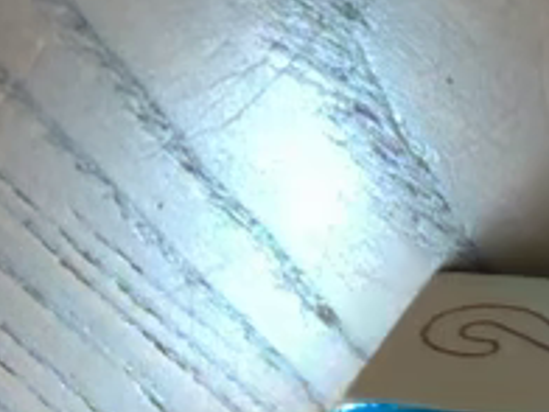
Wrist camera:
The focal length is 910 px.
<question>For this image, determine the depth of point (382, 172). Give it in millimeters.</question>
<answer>104</answer>
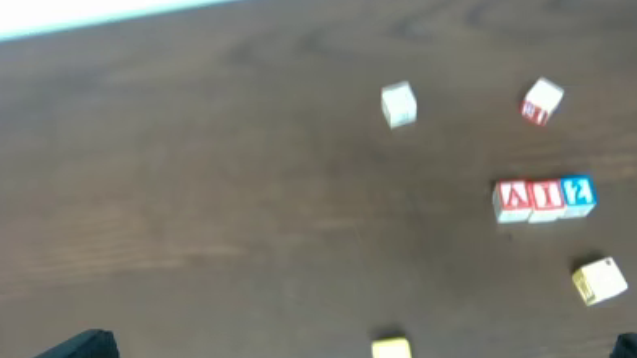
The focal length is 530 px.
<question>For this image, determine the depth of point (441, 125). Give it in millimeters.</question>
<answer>569</answer>
